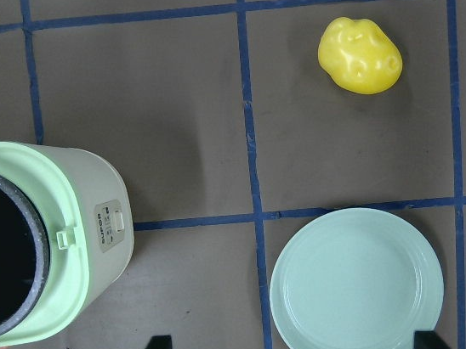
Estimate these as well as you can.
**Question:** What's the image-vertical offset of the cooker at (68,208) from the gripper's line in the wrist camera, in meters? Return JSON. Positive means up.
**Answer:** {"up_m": 0.037}

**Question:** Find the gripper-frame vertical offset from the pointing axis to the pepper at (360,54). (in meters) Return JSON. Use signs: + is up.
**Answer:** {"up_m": 0.184}

